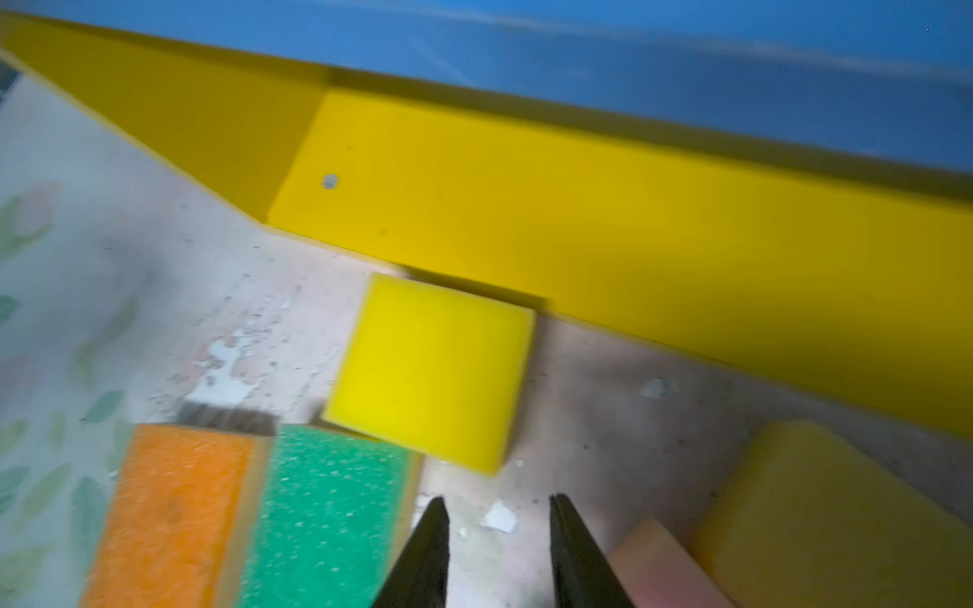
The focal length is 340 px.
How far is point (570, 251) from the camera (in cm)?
17.9
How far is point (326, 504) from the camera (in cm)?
16.3
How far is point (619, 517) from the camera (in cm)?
15.8
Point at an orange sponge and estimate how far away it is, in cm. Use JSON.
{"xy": [190, 478], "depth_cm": 17.4}
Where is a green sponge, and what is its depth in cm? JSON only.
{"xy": [339, 490], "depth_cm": 16.3}
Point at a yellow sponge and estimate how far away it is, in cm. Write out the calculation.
Pixel: (427, 389)
Opposite edges: (352, 340), (518, 395)
Apparent span = sqrt((518 - 352)^2 + (395 - 340)^2) = 175 px
Actual span: about 8.6 cm
Depth = focal length * actual span / apparent span = 340 * 8.6 / 175 = 16.7 cm
